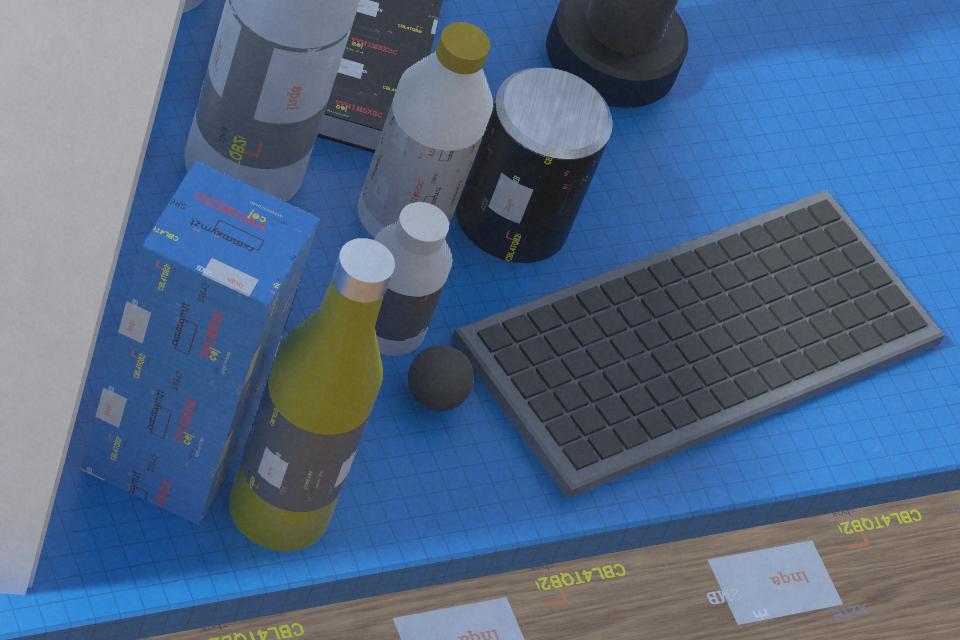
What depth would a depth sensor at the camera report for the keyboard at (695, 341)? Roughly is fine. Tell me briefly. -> 2.1 metres from the camera.
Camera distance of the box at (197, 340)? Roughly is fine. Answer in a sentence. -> It's roughly 1.8 metres from the lens.
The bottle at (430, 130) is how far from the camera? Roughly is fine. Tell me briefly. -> Approximately 2.0 metres.
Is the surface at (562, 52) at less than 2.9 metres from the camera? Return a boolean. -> true
